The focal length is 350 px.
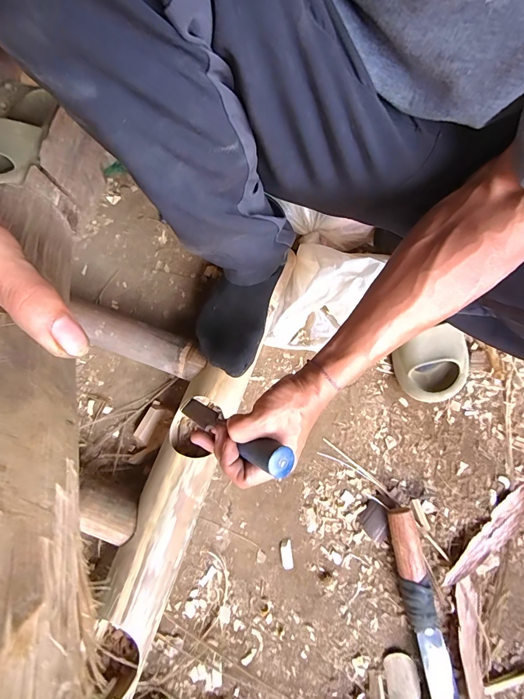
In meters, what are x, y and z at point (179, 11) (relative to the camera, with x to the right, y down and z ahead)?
(-0.035, -0.146, 0.149)

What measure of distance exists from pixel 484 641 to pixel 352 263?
0.521 metres

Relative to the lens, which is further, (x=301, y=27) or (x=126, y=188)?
(x=126, y=188)

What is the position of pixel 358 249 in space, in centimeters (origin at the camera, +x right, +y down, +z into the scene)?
(16.7, -17.4, 60.1)

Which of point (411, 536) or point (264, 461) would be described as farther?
point (411, 536)

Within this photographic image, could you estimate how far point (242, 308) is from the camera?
0.441 m

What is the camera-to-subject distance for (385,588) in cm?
46.6

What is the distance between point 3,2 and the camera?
0.132 metres

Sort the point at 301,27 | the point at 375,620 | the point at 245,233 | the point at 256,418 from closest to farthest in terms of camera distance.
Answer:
the point at 301,27
the point at 256,418
the point at 245,233
the point at 375,620

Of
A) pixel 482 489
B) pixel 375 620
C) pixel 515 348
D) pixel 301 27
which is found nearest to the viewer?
pixel 301 27

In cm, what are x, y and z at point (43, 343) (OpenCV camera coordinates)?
(-9.9, -0.3, 15.8)

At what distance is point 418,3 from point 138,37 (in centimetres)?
15.3

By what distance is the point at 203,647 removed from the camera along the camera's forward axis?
17.34 inches

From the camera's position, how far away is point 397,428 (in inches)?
21.06

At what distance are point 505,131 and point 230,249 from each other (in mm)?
253

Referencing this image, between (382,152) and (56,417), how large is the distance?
0.320 metres

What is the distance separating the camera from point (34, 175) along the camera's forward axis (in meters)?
0.552

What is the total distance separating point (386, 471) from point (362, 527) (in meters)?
0.086

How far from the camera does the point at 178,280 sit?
1.907ft

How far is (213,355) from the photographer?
0.450 m

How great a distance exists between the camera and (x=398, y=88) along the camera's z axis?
26.0cm

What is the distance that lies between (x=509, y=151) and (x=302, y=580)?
518 mm

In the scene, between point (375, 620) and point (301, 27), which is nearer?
point (301, 27)
